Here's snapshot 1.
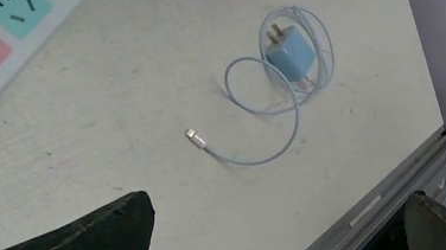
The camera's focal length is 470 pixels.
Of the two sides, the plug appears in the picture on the right.
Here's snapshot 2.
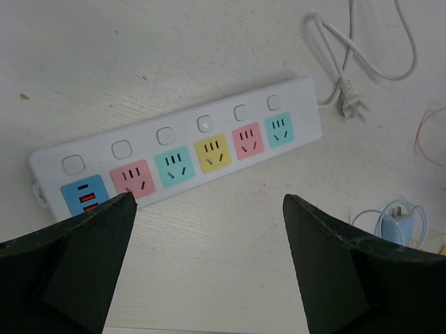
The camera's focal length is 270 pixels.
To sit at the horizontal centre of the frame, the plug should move left.
